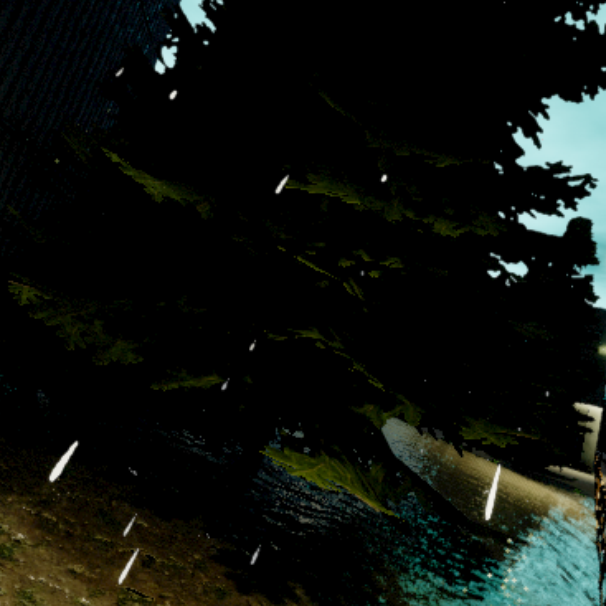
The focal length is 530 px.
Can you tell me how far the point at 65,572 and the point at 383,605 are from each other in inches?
116

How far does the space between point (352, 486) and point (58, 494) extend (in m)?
2.69

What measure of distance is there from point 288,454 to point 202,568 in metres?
1.24

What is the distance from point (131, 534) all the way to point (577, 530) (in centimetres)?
1351

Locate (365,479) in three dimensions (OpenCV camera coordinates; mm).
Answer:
(709, 1794, 5530)

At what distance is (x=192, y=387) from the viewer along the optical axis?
5398mm

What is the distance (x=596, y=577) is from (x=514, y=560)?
13.1 ft

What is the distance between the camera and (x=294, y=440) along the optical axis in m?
5.10

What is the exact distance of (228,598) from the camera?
15.3 feet

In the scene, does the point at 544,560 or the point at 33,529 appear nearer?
the point at 33,529

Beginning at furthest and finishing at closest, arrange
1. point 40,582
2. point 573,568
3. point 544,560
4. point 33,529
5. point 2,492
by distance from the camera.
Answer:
point 573,568, point 544,560, point 2,492, point 33,529, point 40,582

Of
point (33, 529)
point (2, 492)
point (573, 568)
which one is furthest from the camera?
point (573, 568)

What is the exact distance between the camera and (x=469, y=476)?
1537 cm

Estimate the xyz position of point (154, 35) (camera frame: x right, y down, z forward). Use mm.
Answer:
(-2622, -4957, 9892)

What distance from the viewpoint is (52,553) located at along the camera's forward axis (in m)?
4.43

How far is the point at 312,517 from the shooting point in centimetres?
704

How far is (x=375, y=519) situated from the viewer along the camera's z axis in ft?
25.7

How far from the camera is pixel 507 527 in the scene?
406 inches

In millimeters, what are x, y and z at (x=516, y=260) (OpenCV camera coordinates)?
(2931, -587, 6769)

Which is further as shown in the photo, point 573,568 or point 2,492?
point 573,568

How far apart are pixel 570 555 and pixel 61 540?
10.4 metres

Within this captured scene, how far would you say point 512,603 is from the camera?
20.9 ft

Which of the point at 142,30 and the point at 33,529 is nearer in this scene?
the point at 33,529
